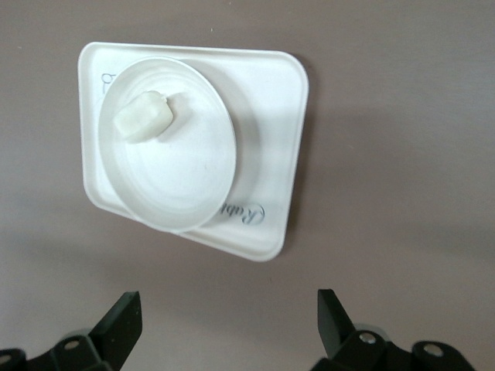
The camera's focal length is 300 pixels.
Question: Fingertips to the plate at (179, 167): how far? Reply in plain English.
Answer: The gap is 22.8 cm.

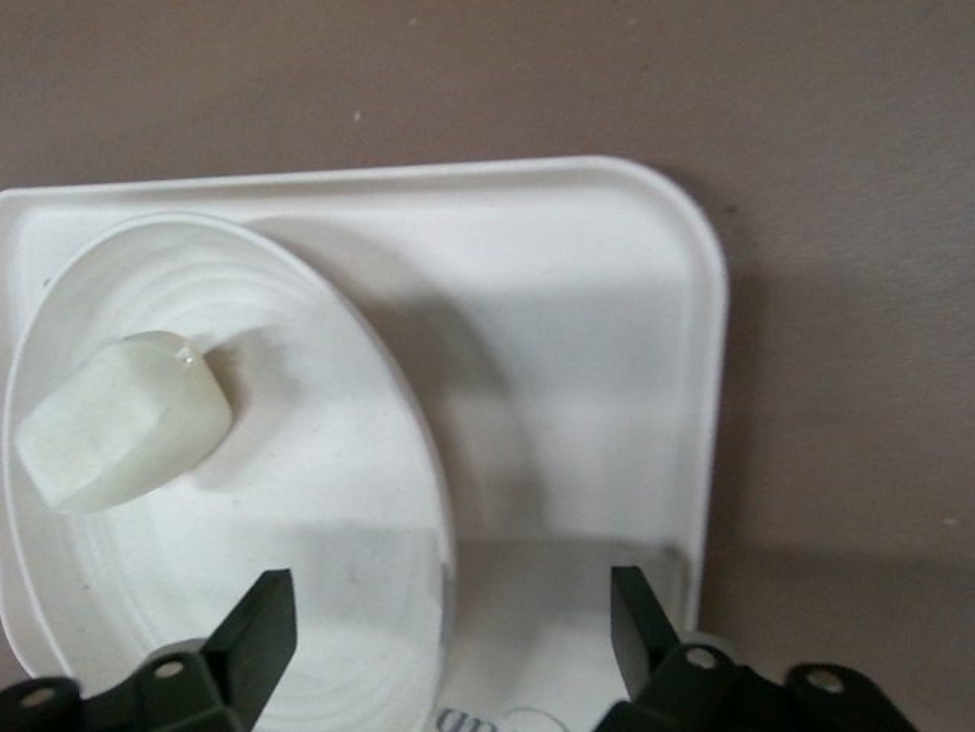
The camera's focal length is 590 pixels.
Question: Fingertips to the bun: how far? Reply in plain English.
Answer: The gap is 10.6 cm.

